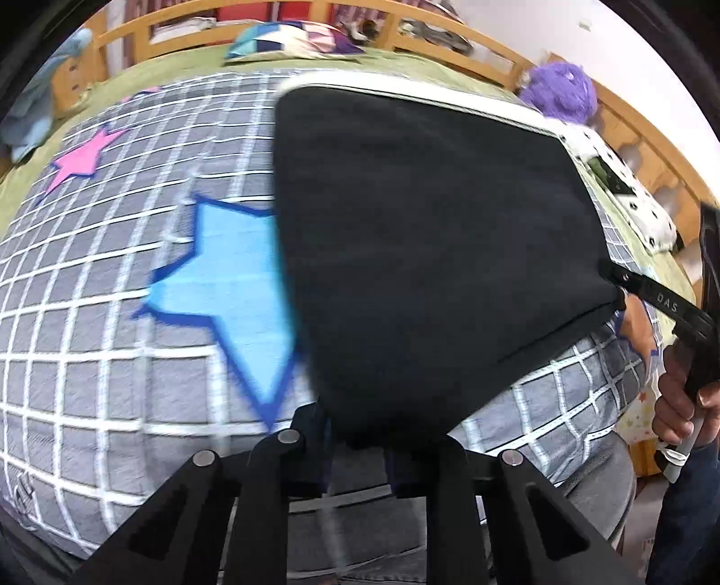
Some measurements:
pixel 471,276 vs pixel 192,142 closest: Pixel 471,276
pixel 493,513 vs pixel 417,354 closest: Pixel 493,513
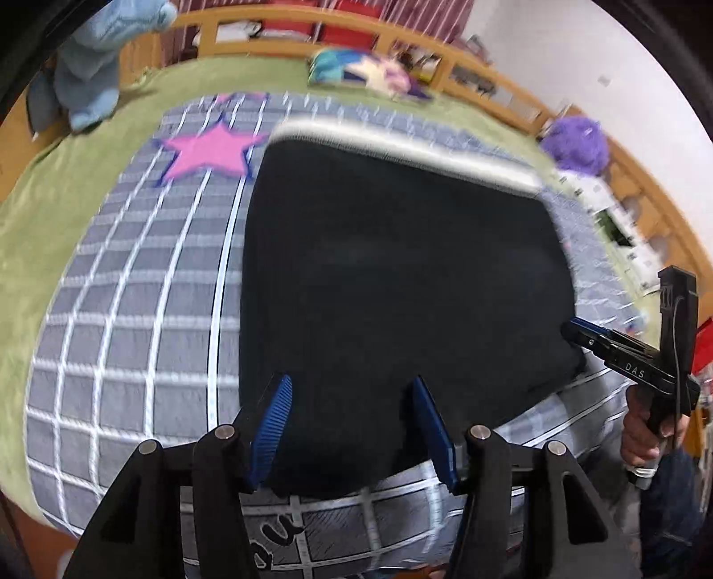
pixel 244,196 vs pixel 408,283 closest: Pixel 408,283
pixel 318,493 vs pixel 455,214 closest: Pixel 318,493
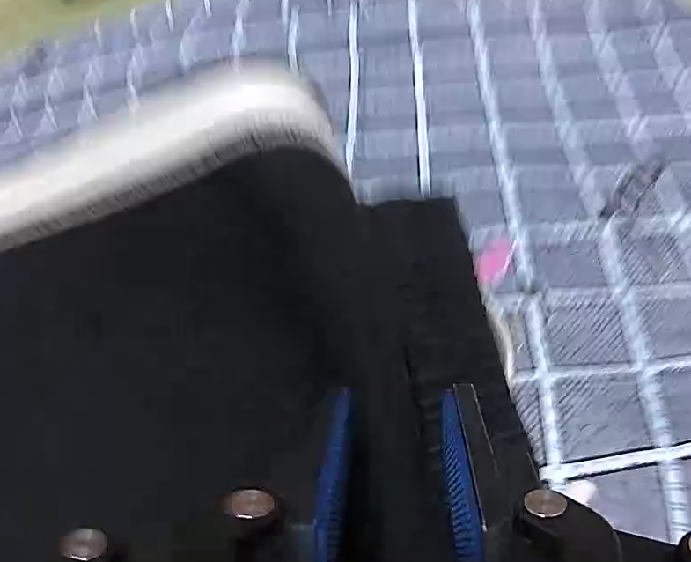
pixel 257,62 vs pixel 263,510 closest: Pixel 263,510
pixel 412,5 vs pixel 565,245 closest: Pixel 565,245
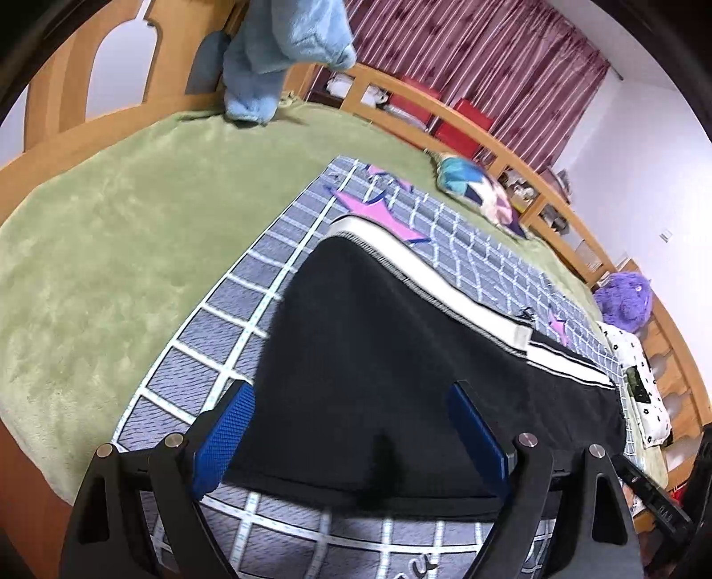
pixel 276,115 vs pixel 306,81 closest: Pixel 276,115
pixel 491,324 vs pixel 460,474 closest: Pixel 460,474
